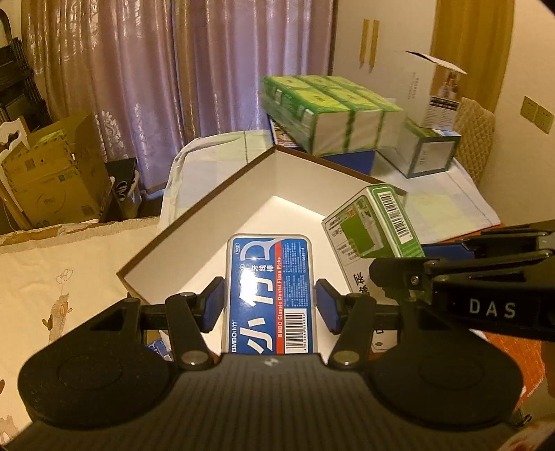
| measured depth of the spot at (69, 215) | 85 centimetres |
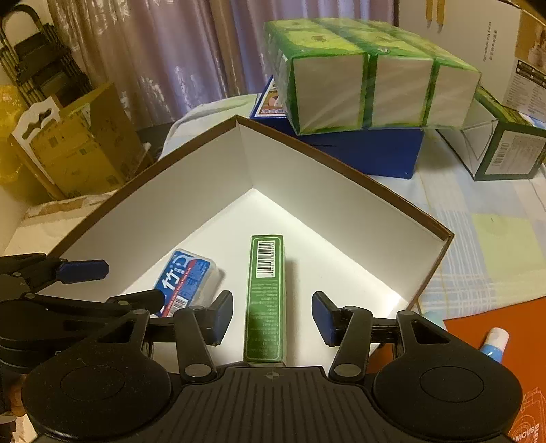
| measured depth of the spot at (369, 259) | 24 centimetres |
